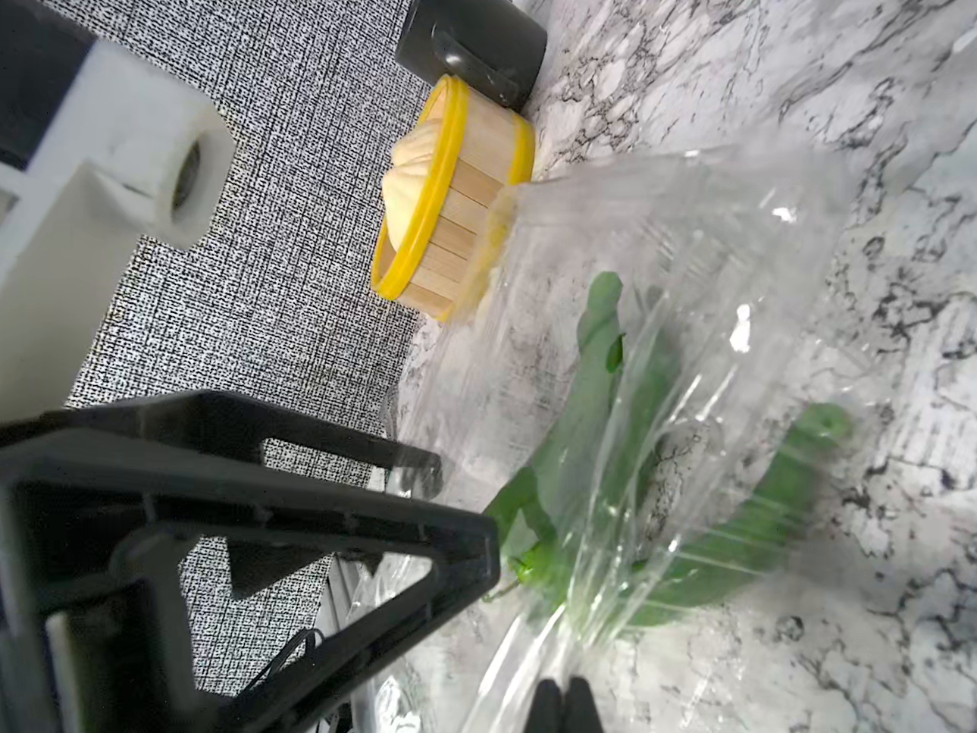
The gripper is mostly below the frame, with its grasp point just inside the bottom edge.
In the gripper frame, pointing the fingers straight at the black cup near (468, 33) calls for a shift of 0.072 m left and 0.159 m up.
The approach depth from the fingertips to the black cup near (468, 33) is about 0.392 m.
